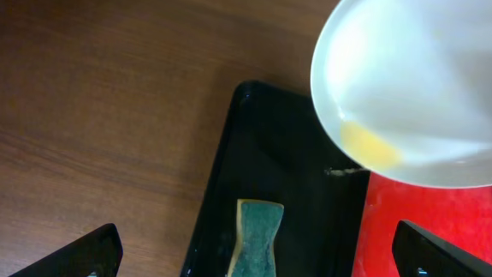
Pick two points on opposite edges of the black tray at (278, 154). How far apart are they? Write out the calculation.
Physical span ≈ 19.0 cm
Edges: (208, 184), (359, 229)
Apparent span = √((359 - 208)² + (229 - 184)²) = 158 px
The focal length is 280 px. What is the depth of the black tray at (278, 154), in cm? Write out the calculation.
Depth = focal length × physical span / apparent span = 280 × 19.0 / 158 = 33.7 cm
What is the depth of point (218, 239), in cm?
33.6
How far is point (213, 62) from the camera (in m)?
0.380
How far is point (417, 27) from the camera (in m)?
0.184
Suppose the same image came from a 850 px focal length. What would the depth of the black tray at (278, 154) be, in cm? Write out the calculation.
Depth = focal length × physical span / apparent span = 850 × 19.0 / 158 = 102.2 cm
